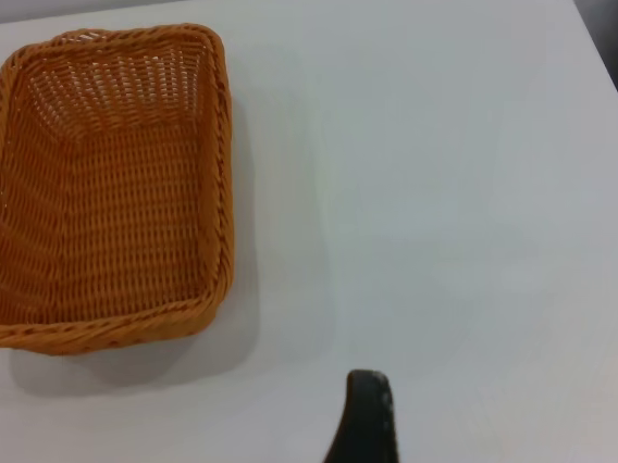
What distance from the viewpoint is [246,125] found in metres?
0.611

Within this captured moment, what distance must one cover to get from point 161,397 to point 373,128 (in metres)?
0.295

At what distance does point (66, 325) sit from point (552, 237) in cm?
36.7

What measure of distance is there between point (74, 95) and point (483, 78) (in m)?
0.380

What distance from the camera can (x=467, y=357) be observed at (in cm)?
48.3

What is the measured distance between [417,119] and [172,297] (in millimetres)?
268

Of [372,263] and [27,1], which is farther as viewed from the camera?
[27,1]

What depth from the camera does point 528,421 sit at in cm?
45.7

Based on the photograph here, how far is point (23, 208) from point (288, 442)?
0.939ft

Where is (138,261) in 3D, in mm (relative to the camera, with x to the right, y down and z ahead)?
(-141, 25, 545)

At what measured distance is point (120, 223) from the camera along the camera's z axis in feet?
1.861

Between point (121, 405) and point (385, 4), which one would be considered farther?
point (385, 4)

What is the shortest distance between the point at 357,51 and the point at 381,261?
235 millimetres

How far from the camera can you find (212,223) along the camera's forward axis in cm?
48.3

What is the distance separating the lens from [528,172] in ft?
1.845

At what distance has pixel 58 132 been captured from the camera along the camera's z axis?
0.619m

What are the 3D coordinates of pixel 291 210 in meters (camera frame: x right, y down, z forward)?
(-0.015, -0.018, 0.559)

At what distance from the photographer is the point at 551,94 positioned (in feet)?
1.985

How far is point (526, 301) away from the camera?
502 millimetres

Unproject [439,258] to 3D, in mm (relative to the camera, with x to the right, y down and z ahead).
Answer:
(103, 21, 526)
